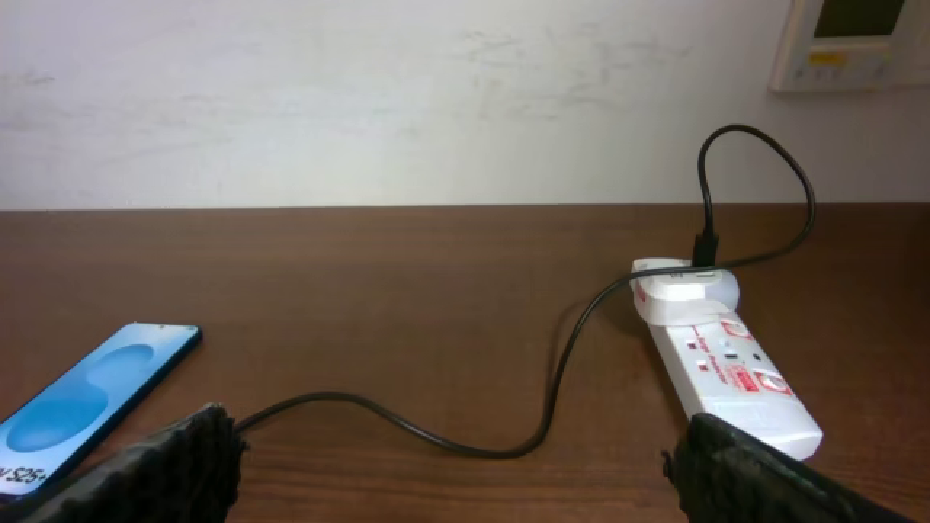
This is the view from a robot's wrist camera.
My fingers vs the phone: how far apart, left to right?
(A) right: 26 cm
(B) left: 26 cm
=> B
